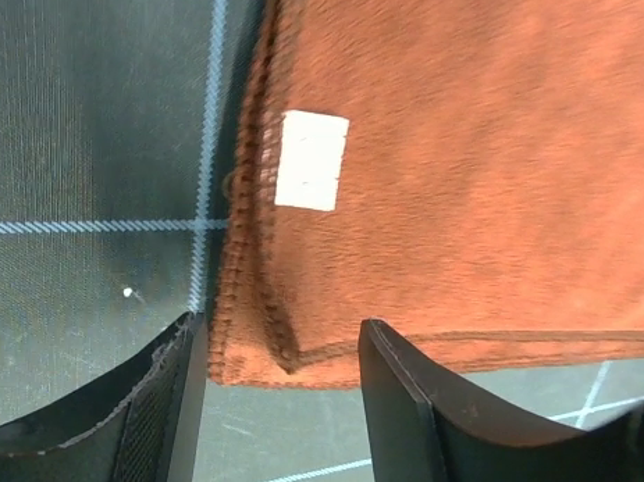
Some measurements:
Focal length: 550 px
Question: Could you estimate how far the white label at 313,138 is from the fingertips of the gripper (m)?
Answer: It's 0.053 m.

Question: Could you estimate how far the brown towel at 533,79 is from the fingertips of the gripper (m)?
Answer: It's 0.112 m.

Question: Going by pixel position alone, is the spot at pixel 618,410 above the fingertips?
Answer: No.

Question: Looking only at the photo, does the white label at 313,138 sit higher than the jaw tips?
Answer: Yes.

